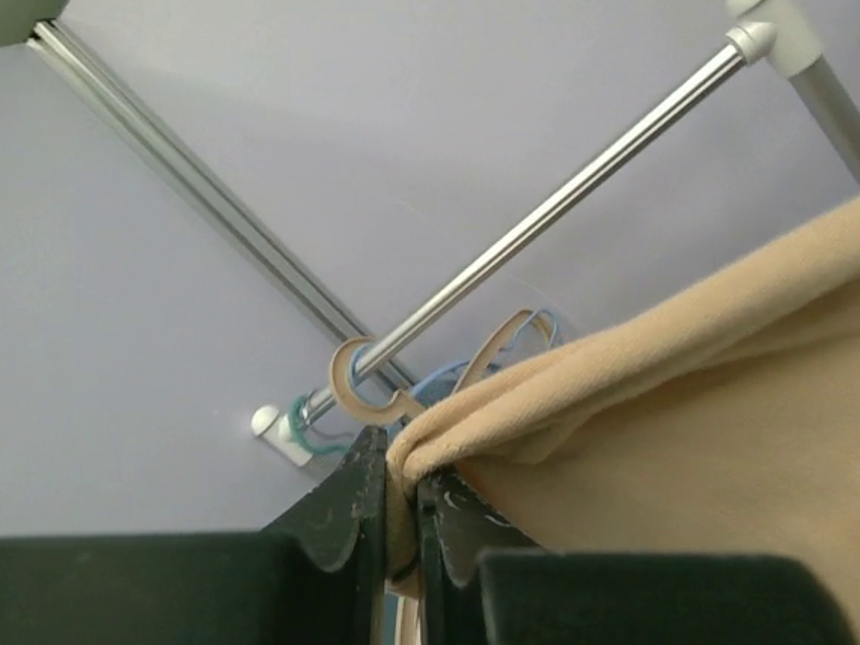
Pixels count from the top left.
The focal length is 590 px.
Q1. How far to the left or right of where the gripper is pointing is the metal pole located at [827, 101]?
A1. Right: 251 millimeters

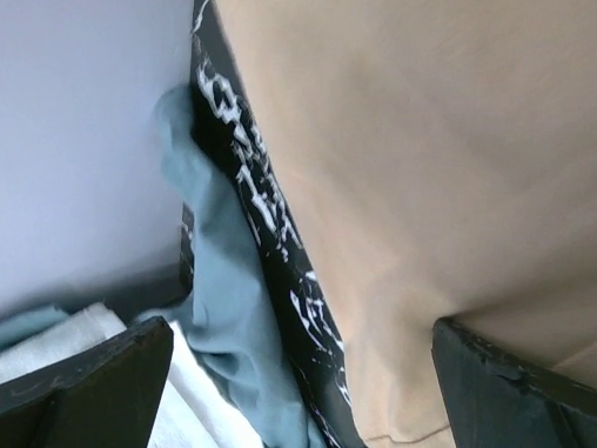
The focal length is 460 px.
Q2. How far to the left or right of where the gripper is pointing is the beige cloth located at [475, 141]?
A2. Right: 42 millimeters

